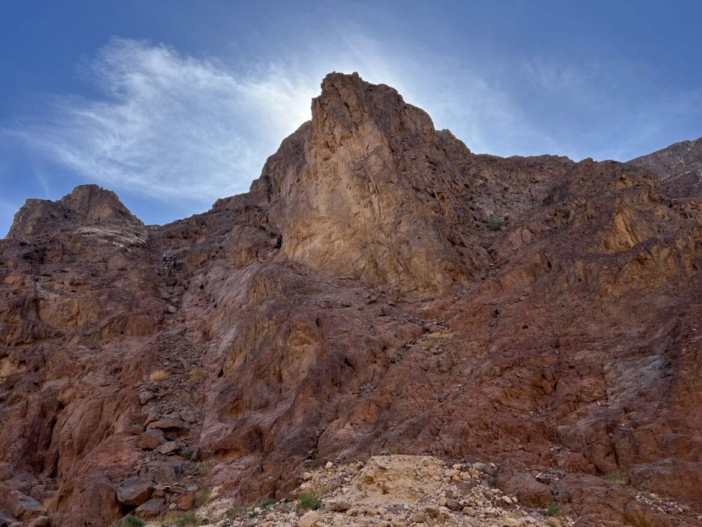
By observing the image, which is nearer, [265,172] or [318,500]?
[318,500]

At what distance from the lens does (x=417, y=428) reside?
43.2 feet

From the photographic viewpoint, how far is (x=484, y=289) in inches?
778

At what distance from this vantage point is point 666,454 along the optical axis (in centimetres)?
1026

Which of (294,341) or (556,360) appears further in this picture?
(294,341)

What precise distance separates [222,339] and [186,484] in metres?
8.59

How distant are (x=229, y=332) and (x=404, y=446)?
485 inches

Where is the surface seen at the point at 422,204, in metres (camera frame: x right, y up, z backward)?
(3.30, 2.72, -24.27)

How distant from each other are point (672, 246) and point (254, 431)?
568 inches

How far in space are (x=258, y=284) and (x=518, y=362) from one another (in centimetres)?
1286

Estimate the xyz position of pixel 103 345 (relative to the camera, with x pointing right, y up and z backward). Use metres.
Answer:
(-11.91, -3.94, -25.16)

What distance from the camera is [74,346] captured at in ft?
81.6

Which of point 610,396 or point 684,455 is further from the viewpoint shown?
point 610,396

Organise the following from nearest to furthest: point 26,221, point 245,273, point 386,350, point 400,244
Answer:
point 386,350 < point 400,244 < point 245,273 < point 26,221

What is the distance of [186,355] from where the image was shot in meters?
22.7

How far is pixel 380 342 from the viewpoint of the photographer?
1797 centimetres

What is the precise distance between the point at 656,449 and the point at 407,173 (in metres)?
18.1

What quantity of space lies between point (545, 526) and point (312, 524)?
417 cm

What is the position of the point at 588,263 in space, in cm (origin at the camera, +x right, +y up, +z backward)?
(812, 1, -1783)

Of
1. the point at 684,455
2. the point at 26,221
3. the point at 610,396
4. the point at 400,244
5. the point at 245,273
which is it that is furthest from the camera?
the point at 26,221

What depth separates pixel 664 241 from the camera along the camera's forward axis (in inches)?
664

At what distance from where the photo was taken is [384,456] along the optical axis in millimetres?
12172

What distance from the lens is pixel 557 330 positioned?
1584cm
